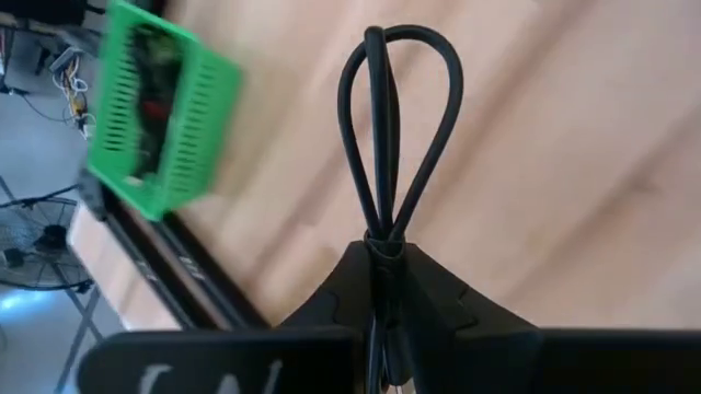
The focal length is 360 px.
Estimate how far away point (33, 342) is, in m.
2.68
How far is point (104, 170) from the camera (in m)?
0.33
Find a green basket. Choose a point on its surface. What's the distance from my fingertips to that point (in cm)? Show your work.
Where the fingertips would meet: at (386, 262), depth ≈ 11.0 cm
Green basket: at (210, 77), depth ≈ 27.5 cm
Ahead = object depth − fingertip depth = 27.5 − 11.0 = 16.5 cm
Right of the fingertips ≈ -12.1 cm
Down from the fingertips ≈ -11.5 cm
Straight-line distance = √(ahead² + right² + down²) = √(16.5² + (-12.1)² + (-11.5)²) = 23.5 cm
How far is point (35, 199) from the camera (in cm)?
183.1
